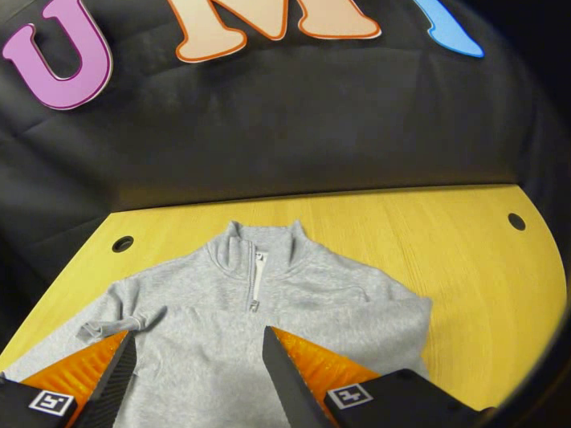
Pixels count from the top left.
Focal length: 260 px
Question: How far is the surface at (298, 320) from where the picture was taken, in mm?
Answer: 288 millimetres.

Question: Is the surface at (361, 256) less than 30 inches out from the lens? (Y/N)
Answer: Y.

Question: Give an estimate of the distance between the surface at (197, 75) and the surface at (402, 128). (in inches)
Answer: 15.5 inches.

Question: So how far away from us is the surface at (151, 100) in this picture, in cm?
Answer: 39.2 centimetres.

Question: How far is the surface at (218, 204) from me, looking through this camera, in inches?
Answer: 22.4 inches.

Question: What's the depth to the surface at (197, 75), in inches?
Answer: 14.9 inches.

